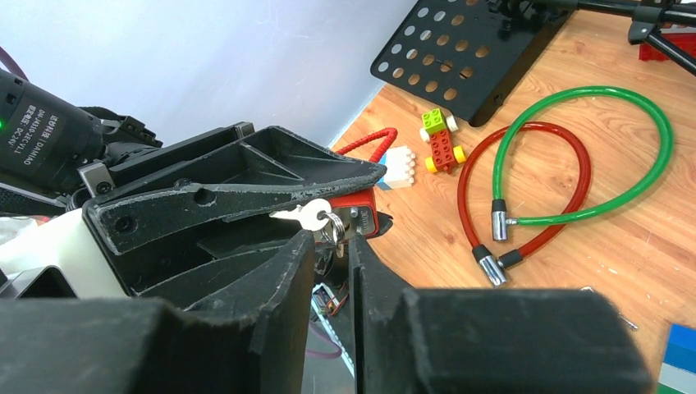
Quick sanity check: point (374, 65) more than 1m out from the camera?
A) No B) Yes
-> A) No
